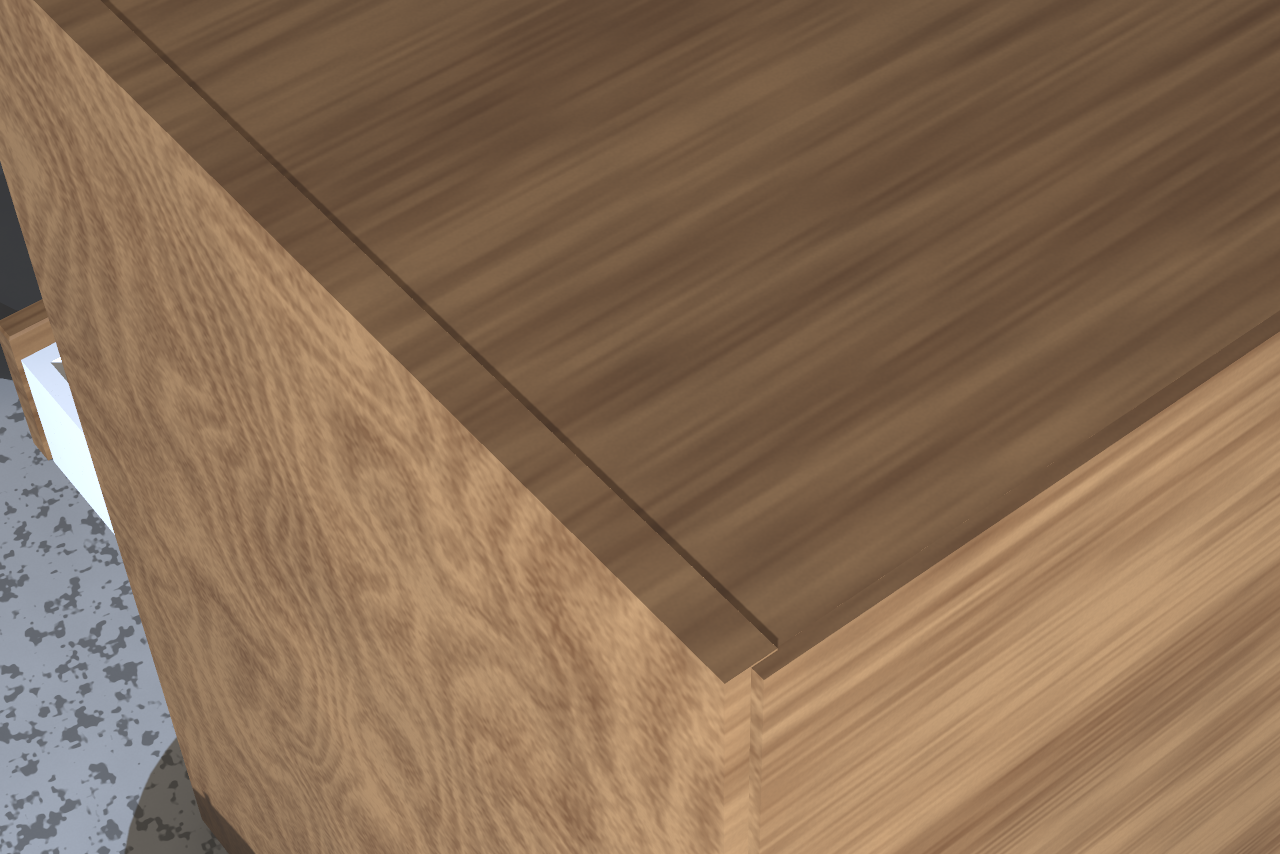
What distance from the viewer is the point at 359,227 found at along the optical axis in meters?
0.487

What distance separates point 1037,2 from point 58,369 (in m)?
0.455

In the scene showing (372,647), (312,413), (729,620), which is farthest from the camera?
(372,647)

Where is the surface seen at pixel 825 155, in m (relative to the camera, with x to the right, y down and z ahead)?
(0.040, -0.059, 0.498)

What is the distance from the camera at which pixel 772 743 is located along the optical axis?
422 millimetres

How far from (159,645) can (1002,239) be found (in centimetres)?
41.6

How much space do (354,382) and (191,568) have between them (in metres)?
0.230

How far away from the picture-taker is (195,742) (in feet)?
2.722

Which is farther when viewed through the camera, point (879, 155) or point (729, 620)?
point (879, 155)

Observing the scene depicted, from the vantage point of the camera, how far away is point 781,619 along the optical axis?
41.3 cm

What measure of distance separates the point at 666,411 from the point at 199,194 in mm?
131

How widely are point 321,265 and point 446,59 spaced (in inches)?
2.82

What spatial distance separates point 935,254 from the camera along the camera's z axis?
47.7cm

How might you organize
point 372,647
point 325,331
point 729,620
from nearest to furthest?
point 729,620
point 325,331
point 372,647

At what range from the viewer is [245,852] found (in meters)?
0.855

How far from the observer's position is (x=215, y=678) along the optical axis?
748mm

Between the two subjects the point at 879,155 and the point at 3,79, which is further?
the point at 3,79

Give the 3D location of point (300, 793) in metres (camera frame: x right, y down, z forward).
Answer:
(-0.108, 0.117, 0.728)

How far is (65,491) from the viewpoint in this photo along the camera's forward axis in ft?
3.322

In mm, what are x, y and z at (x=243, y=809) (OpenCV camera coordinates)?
(-142, 137, 818)

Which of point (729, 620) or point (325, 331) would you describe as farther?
point (325, 331)

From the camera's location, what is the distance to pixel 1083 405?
1.466 ft

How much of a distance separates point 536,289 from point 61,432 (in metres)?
0.433
